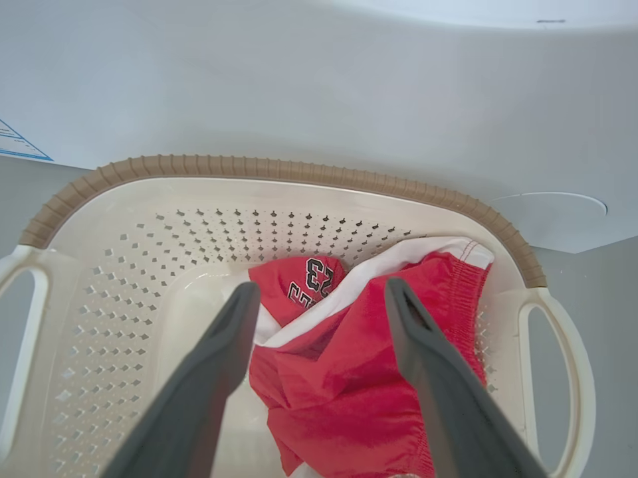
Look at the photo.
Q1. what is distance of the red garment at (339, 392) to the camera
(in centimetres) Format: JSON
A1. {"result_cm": 22.8}

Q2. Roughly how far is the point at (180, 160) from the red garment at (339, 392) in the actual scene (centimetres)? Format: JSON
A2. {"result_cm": 18.3}

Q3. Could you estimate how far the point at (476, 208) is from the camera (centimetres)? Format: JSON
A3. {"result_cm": 18.9}

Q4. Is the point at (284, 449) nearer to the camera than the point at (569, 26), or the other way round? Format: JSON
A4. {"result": "point at (569, 26)"}

